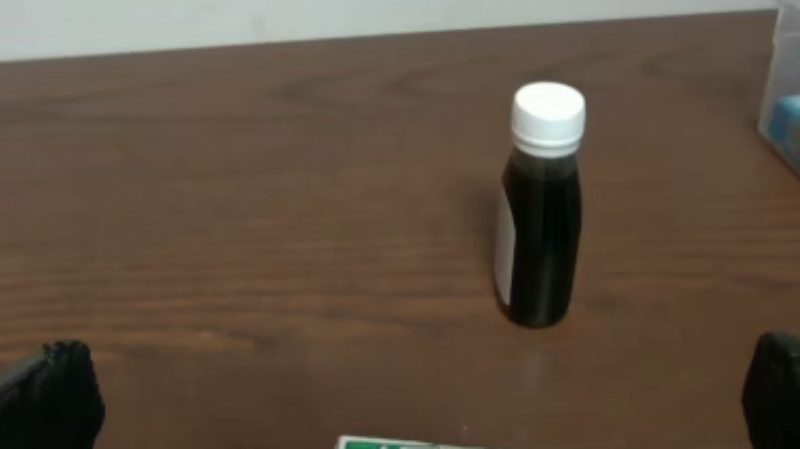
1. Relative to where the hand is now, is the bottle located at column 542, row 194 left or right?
The bottle located at column 542, row 194? right.
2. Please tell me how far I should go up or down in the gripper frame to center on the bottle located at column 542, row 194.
Move 79 mm down.
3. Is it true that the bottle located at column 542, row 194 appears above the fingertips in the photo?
Yes.
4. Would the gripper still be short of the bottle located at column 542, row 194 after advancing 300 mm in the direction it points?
No.
